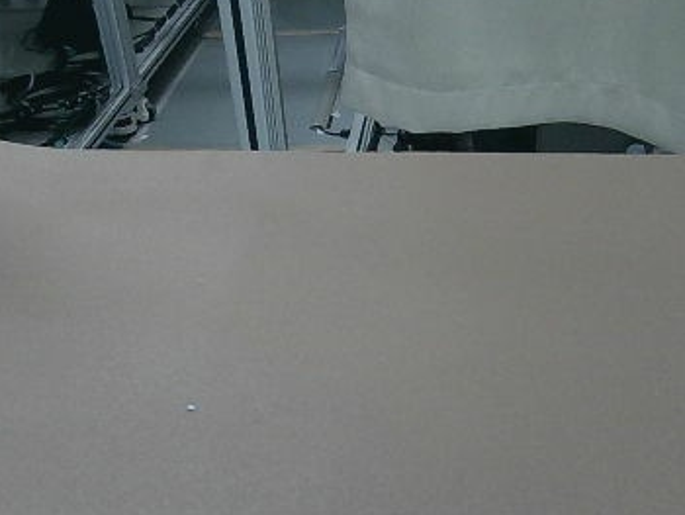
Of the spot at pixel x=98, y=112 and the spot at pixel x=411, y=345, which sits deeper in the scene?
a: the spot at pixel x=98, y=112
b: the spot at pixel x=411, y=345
a
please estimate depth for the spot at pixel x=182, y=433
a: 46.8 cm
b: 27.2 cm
b
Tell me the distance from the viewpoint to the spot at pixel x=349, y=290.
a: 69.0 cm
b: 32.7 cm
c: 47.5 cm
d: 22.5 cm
b
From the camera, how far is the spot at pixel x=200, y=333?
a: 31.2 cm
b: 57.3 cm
a
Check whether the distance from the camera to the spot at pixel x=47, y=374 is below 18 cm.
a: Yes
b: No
b
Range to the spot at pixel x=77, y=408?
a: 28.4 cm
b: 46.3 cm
a
